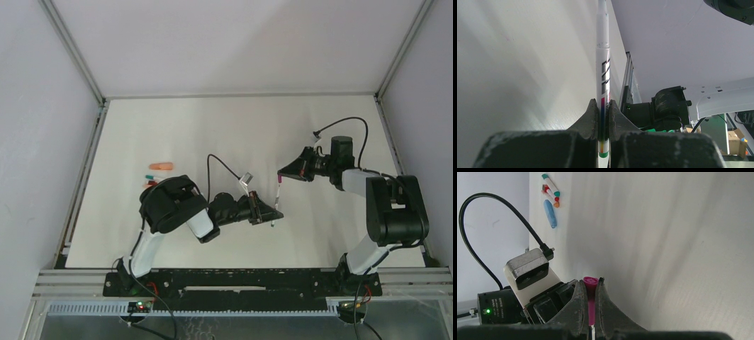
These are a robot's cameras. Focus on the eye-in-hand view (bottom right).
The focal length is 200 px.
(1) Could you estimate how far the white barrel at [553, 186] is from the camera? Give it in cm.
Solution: Roughly 46.9 centimeters from the viewpoint.
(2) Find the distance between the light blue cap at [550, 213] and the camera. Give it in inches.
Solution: I'd say 19.2 inches.
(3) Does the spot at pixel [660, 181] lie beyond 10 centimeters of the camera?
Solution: yes
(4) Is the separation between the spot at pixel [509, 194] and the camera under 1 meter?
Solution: yes
